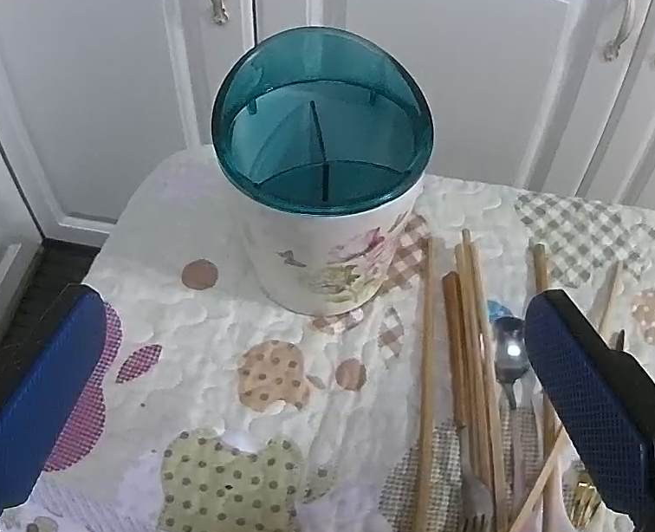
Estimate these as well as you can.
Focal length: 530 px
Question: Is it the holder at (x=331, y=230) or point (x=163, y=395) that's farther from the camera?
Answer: Point (x=163, y=395).

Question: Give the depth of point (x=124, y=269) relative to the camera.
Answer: 0.363m.

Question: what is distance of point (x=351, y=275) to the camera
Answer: 0.304m.

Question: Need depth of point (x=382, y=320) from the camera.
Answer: 0.347m.

